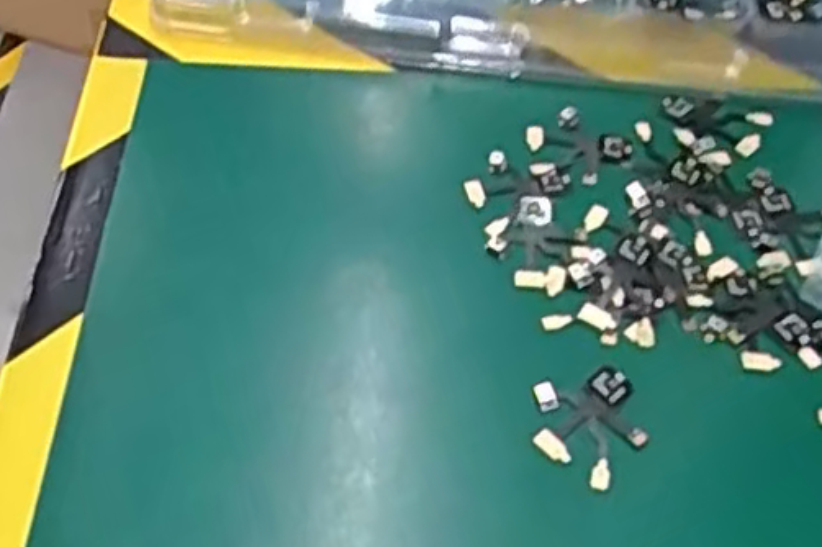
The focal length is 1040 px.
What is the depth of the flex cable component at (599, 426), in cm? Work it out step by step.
Edges: (600, 366), (599, 493)
True size ≈ 3.6 cm
Size in pixels = √((600 - 599)² + (493 - 366)²) = 127 px
Depth = focal length · true size / size in pixels = 1040 · 3.6 / 127 = 29.5 cm
